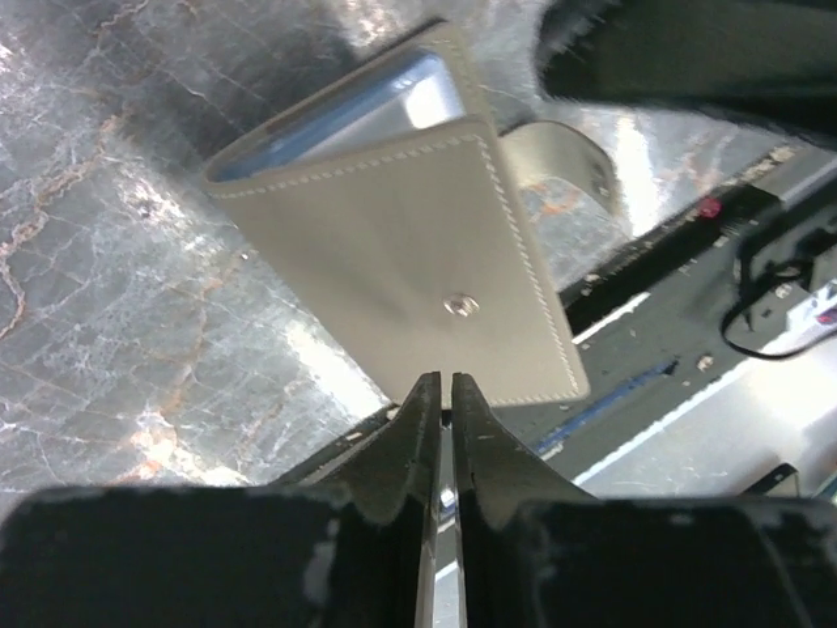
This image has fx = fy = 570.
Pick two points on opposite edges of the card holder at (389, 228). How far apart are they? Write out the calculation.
True span ≈ 10.8 cm
Edge pixels: (329, 87), (586, 378)
Apparent span = √((586 − 329)² + (378 − 87)²) = 388 px
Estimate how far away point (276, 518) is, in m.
0.03
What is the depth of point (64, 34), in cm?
12.0
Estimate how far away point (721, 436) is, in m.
0.40
